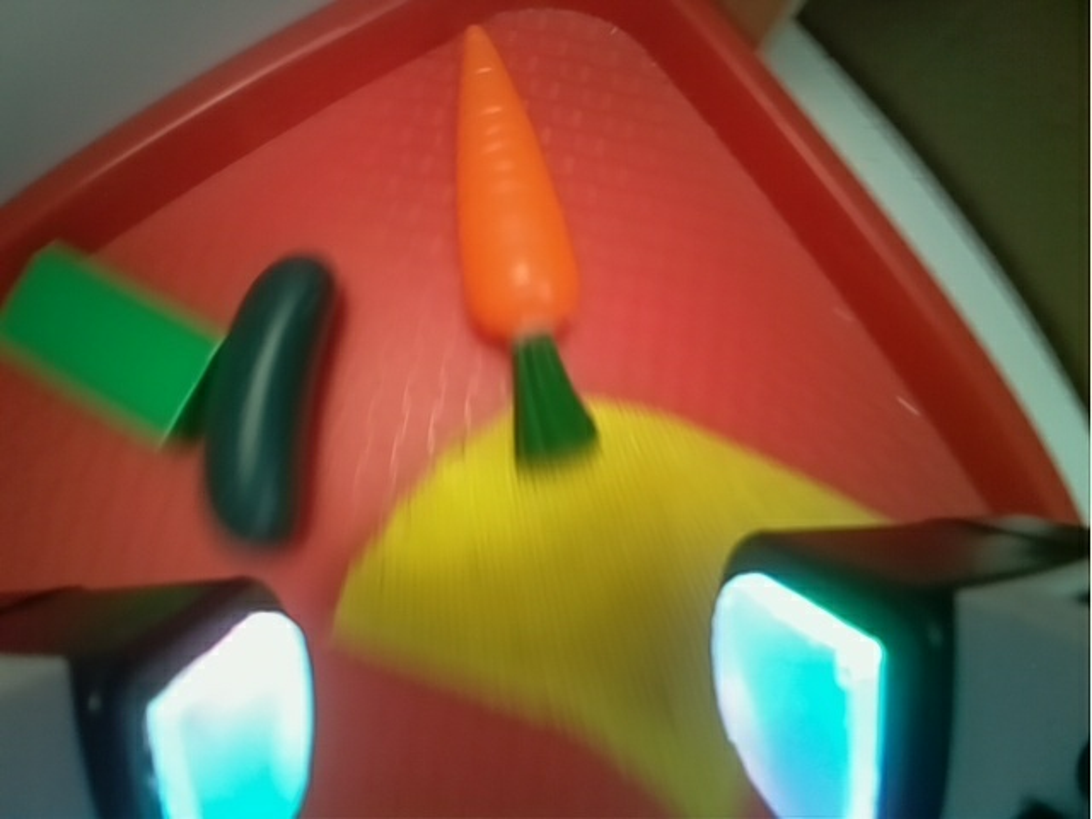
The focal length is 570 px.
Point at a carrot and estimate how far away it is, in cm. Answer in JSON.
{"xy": [521, 277], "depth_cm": 13.1}
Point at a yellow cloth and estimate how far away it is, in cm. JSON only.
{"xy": [548, 592], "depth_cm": 12.6}
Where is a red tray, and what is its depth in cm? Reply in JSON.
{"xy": [756, 306], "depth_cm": 16.3}
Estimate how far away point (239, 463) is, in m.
0.13
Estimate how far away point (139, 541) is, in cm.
14.1
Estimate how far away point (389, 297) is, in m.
0.15
